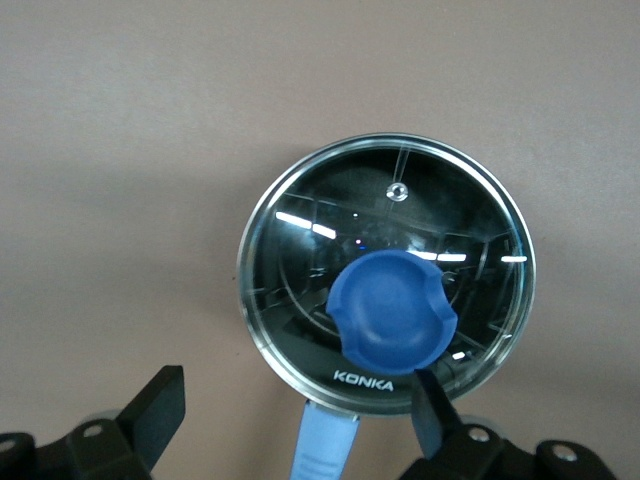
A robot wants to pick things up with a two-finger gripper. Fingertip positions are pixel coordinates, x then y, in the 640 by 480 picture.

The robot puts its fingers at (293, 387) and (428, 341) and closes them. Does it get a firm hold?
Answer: No

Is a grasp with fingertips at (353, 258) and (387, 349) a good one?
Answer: No

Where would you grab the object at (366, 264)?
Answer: [[315, 303], [468, 290]]

